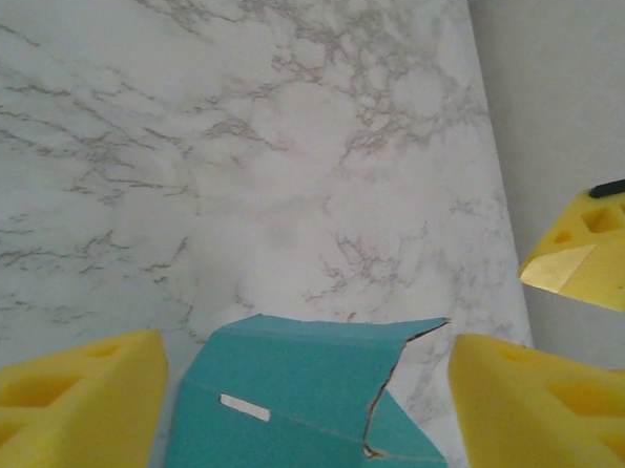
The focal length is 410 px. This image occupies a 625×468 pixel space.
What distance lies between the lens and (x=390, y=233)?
0.369 m

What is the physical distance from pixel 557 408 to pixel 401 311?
0.311m

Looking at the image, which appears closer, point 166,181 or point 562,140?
point 166,181

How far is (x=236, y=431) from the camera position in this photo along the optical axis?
168 mm

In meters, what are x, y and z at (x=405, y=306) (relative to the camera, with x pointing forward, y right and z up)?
(0.374, 0.084, -0.066)

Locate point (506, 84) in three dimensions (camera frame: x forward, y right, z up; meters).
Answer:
(0.631, 0.300, 0.231)

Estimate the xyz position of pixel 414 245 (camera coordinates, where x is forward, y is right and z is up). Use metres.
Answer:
(0.399, 0.098, -0.011)

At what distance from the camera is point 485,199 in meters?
0.555

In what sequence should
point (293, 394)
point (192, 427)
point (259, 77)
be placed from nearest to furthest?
point (293, 394)
point (192, 427)
point (259, 77)

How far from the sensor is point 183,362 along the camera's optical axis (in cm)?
21.0

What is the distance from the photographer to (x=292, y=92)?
0.967 feet

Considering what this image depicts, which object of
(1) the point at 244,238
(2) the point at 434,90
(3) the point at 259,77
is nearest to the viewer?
(1) the point at 244,238

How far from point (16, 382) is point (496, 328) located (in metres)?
0.549

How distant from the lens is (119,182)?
19.6 cm

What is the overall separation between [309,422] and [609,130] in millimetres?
620

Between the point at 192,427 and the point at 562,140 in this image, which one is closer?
the point at 192,427

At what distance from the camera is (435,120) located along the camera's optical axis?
0.467 m

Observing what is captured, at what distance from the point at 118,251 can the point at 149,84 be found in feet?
0.295

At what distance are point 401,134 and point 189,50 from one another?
235 millimetres

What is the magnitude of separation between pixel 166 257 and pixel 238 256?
46mm

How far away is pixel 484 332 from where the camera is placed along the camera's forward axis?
499mm

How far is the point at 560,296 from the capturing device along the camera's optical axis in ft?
2.096
